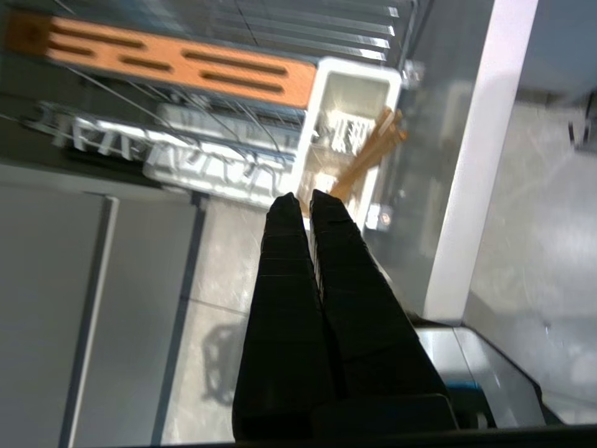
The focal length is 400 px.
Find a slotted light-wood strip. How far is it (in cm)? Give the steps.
Location: (177, 60)
Edge pixels: (155, 79), (163, 36)
Span in pixels = √((163 - 155)² + (79 - 36)²) = 44 px
Real span ≈ 4.4 cm
Depth = focal length · real span / span in pixels = 400 · 4.4 / 44 = 40.0 cm
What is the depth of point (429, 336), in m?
0.68
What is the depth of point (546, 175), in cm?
83.5
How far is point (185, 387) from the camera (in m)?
1.04
